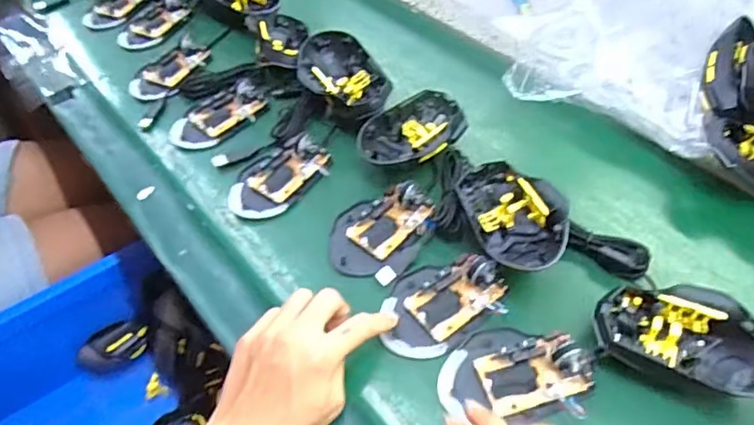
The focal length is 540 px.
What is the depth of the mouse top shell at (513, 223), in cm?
46.2
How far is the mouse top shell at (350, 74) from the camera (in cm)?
58.6
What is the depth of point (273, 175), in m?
0.526
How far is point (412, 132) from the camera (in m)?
0.532
